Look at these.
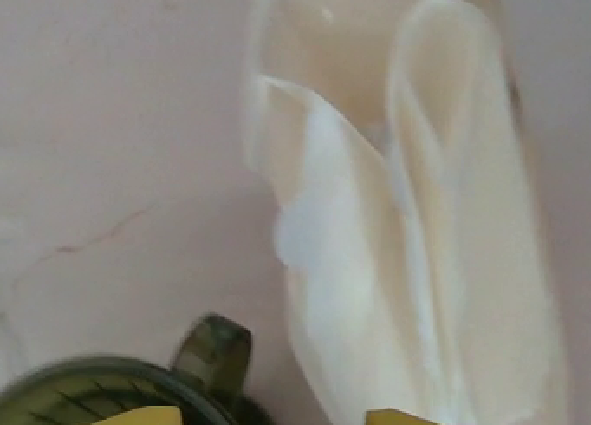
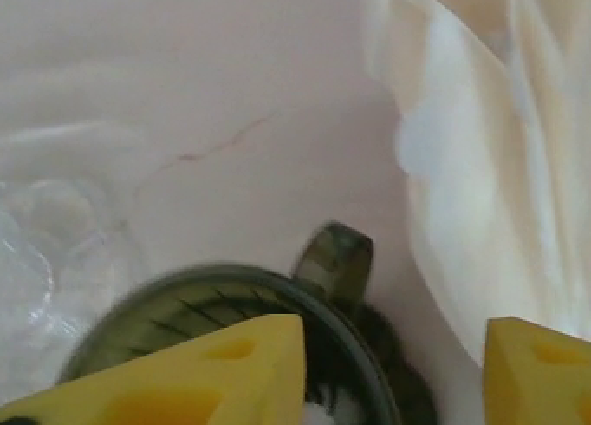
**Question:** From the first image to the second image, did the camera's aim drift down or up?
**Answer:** down

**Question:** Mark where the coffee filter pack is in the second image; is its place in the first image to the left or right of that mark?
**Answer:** left

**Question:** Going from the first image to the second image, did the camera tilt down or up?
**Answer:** down

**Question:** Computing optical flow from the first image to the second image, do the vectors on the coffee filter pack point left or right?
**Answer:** right

